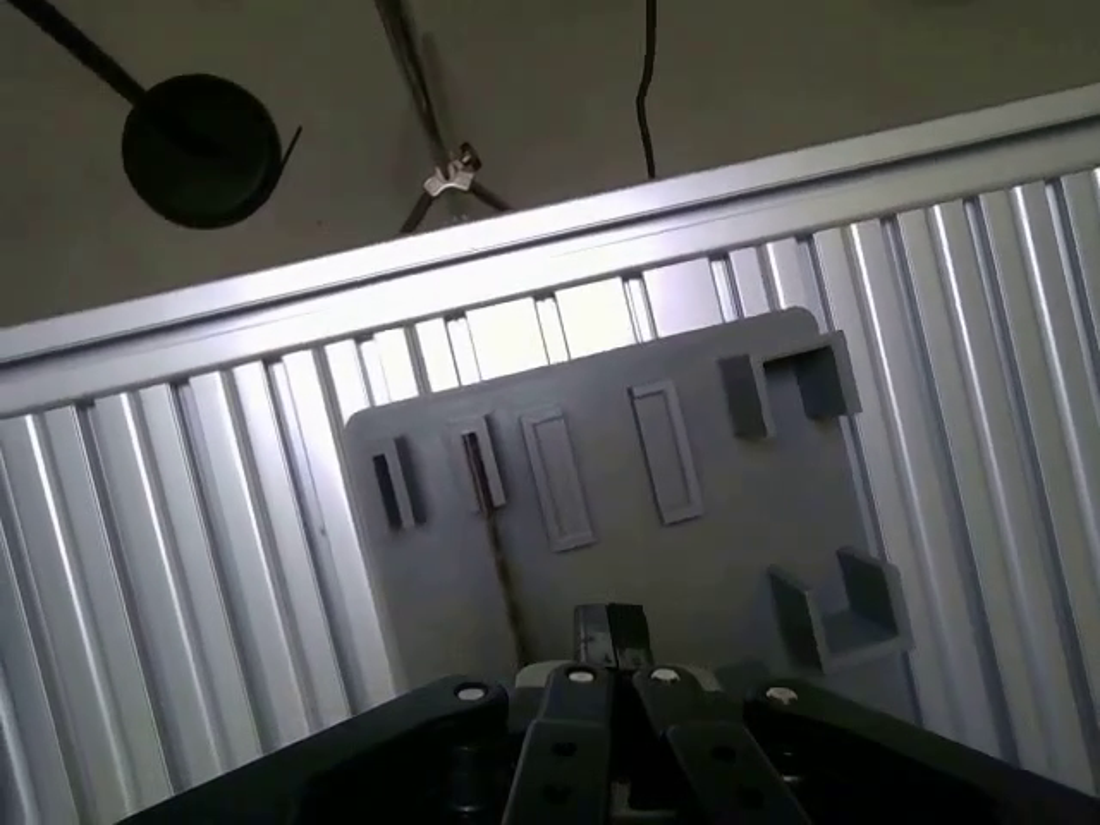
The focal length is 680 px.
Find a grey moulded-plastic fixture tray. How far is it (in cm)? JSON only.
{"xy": [662, 473], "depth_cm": 28.2}
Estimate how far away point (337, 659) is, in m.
0.288
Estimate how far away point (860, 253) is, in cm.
30.1
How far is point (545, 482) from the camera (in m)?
0.278
